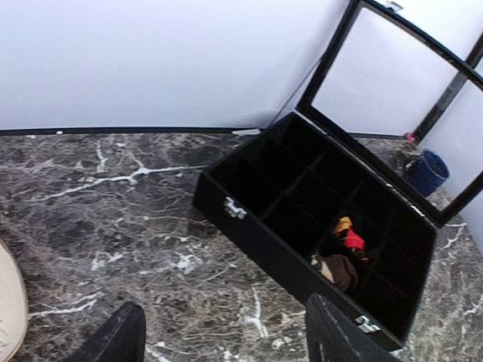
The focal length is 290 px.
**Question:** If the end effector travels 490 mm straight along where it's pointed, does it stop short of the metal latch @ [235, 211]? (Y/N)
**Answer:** N.

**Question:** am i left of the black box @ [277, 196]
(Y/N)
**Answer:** Y.

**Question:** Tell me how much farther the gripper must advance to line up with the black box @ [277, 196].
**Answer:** 29.2 cm.

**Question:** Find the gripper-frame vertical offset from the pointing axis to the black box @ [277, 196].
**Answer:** 12.4 cm down.

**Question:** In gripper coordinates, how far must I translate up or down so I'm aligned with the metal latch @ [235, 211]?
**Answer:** 10.7 cm down.

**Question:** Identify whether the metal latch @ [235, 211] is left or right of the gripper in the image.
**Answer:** Right.

